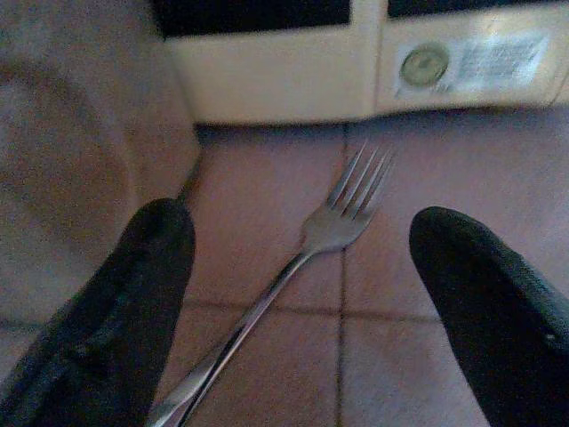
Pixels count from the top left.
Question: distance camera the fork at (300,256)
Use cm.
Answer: 14.8 cm

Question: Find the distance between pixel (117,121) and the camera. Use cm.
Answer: 11.5 cm

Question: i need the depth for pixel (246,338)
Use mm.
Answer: 128 mm

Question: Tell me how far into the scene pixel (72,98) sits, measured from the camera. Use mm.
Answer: 97 mm

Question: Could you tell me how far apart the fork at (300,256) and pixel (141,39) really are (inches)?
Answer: 4.0 in

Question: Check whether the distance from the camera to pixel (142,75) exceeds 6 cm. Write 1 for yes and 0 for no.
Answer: 1

